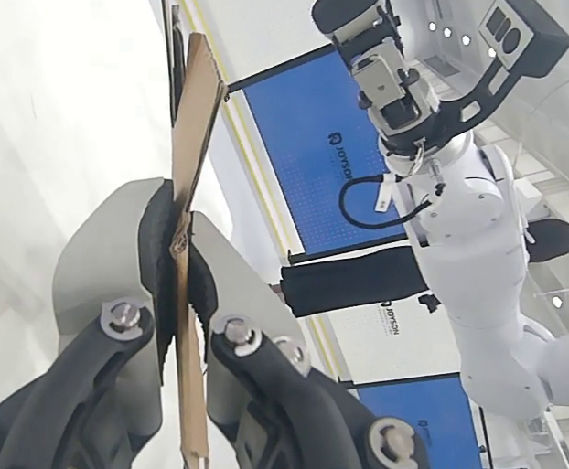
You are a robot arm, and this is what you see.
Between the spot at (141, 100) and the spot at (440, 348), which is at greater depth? The spot at (440, 348)
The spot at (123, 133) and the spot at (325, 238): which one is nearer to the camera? The spot at (123, 133)
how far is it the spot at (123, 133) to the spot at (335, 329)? 376.7 cm
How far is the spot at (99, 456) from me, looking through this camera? 7.5 cm
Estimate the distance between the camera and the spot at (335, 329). 401.5 cm
